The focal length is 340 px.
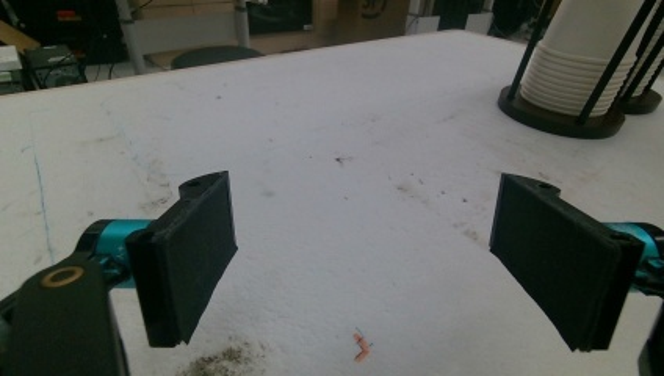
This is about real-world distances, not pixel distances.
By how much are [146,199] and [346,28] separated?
2649 millimetres

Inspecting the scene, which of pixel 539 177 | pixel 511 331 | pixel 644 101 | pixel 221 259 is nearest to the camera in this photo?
pixel 221 259

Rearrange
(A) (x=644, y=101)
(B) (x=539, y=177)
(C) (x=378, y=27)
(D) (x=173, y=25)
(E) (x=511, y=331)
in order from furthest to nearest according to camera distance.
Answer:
(C) (x=378, y=27), (D) (x=173, y=25), (A) (x=644, y=101), (B) (x=539, y=177), (E) (x=511, y=331)

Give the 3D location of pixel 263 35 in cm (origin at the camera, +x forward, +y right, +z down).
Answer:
(253.7, -51.1, -114.3)

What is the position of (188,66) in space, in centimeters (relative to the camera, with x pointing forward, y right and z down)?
(104.4, -44.2, -37.4)

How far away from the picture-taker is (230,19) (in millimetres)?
1798

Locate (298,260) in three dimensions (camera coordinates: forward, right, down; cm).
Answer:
(16.7, -1.7, 3.6)

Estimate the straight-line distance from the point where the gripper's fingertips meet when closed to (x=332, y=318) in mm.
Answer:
57

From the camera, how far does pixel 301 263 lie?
0.166 meters

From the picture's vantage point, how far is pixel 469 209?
20.7cm

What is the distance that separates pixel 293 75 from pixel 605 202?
1.013 ft

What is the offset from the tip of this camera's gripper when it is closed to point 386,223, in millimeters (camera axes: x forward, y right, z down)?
(80, 21, 13)

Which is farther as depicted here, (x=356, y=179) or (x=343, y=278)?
(x=356, y=179)

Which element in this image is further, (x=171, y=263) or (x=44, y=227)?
(x=44, y=227)

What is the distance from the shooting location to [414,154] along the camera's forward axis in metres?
0.258

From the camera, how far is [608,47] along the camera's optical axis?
0.883ft

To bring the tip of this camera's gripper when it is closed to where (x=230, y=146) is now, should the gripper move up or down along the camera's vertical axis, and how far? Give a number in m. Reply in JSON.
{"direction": "up", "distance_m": 0.038}

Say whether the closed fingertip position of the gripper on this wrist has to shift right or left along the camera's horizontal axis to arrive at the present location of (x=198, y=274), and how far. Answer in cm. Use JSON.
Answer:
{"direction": "left", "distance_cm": 4.0}

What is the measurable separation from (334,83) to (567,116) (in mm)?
226

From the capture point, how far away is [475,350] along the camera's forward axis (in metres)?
0.135

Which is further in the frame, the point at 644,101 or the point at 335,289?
the point at 644,101

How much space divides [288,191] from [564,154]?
22.2 cm

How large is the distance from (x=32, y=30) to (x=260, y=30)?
133.9 cm

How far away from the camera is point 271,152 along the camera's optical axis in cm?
24.9

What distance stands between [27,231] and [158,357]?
112 mm

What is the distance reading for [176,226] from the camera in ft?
0.222

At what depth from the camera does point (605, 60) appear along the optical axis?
27.3cm
